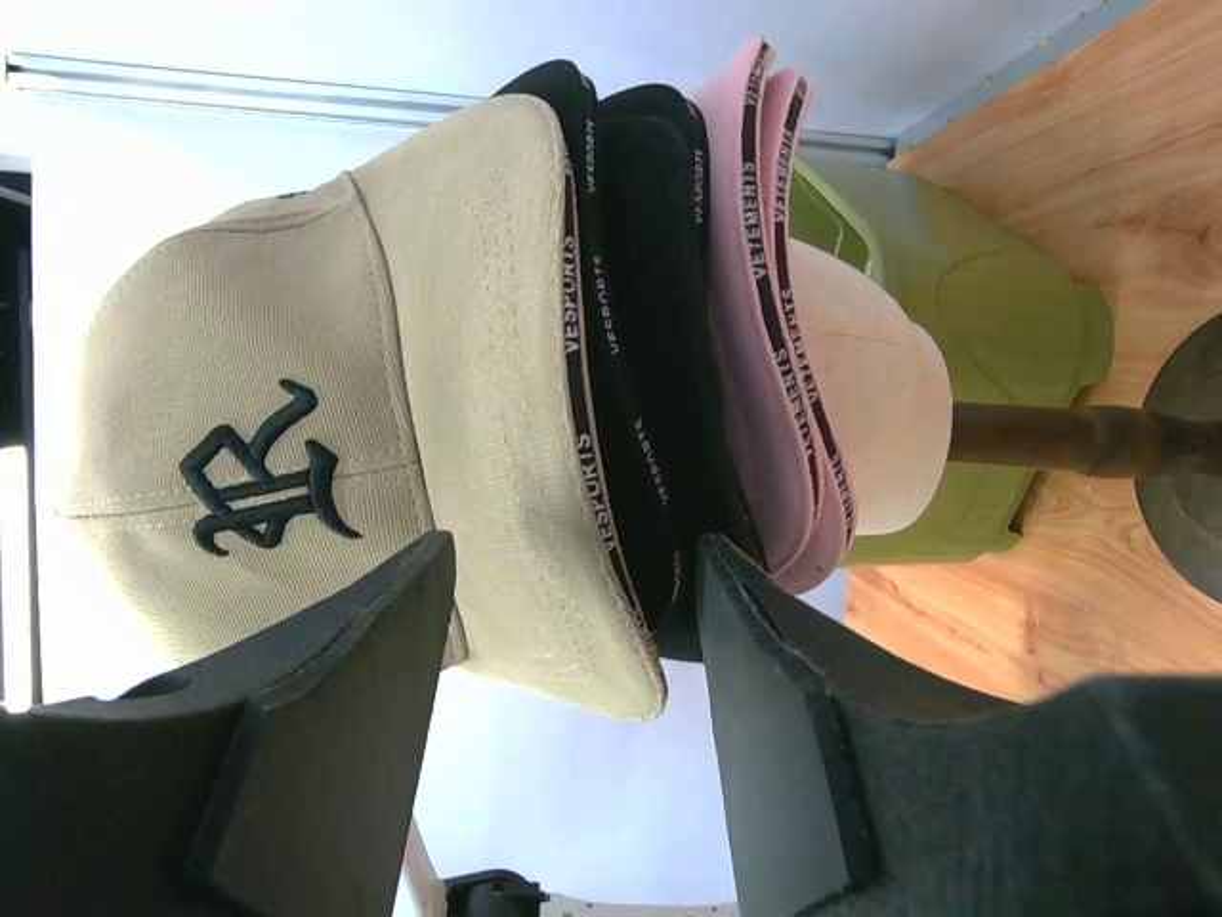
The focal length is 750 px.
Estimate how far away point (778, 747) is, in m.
0.08
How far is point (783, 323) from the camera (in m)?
0.16
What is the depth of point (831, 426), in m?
0.17
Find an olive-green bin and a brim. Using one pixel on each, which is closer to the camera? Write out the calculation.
Olive-green bin: at (1020, 333), depth ≈ 45.8 cm
Brim: at (464, 201), depth ≈ 17.6 cm
Compare the depths: 17.6 < 45.8
Answer: brim
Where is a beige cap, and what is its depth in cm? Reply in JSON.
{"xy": [881, 367], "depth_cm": 24.1}
